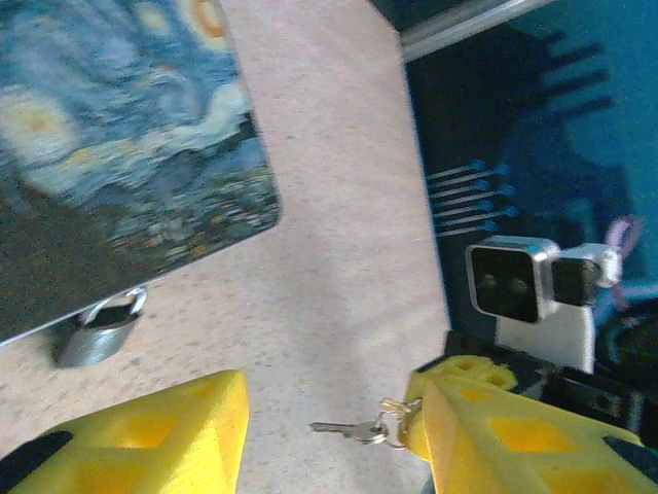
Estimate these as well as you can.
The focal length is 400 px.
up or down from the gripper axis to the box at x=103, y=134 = up
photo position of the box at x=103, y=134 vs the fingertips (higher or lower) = higher
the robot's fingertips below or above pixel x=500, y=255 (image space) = below
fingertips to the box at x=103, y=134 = 12.1 cm
